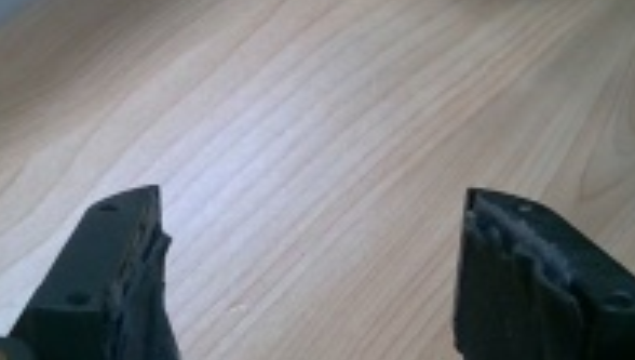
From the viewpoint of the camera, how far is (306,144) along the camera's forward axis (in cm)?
23.3

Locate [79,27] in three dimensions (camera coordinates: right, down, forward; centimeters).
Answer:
(-7.8, -5.0, 22.7)

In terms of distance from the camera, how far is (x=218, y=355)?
0.615 feet

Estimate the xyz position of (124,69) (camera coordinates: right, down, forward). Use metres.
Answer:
(-0.062, -0.035, 0.224)

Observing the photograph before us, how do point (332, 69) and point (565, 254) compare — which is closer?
point (565, 254)

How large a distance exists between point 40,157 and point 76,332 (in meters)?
0.14

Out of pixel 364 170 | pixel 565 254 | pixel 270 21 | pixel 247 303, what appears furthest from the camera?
pixel 270 21

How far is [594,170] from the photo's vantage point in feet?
0.88

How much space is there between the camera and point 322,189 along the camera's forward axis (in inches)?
8.88

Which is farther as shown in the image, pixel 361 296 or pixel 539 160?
pixel 539 160

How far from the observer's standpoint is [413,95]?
10.19 inches

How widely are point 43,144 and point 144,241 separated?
12.6cm

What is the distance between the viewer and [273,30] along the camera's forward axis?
0.25 metres

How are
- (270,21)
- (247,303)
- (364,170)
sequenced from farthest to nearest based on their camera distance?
1. (270,21)
2. (364,170)
3. (247,303)

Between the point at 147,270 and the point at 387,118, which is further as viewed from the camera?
the point at 387,118

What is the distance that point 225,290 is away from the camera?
19.8 centimetres

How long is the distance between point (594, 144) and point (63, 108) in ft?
0.63

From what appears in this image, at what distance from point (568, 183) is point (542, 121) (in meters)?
0.03

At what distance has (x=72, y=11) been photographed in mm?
230

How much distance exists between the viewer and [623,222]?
0.26 m

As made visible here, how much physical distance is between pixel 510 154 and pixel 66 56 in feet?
0.51

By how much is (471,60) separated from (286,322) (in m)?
0.13

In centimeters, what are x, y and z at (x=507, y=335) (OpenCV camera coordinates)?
(2.5, 2.1, 9.5)
